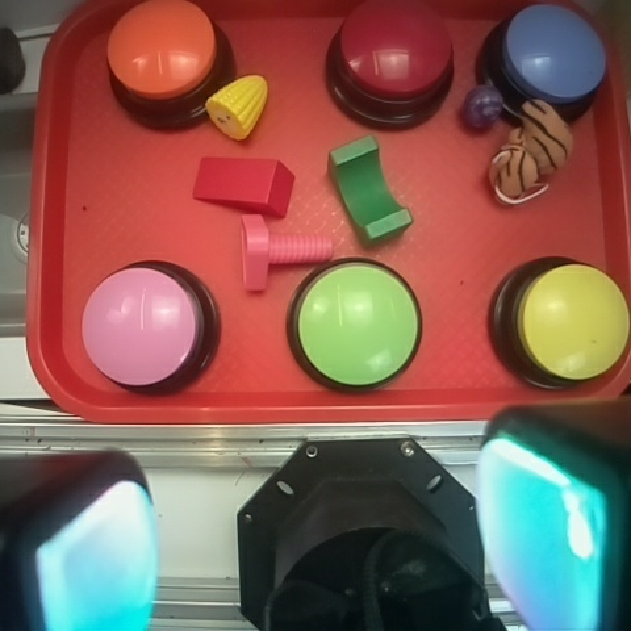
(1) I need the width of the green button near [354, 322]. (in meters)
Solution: 0.082 m.
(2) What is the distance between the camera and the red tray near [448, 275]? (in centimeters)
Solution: 29.2 cm.
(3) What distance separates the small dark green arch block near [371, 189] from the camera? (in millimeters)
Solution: 283 mm.
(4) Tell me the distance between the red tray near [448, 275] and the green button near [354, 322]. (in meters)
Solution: 0.081 m.
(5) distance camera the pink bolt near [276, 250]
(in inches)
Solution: 10.6 in.
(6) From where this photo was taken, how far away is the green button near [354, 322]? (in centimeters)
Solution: 25.8 cm.
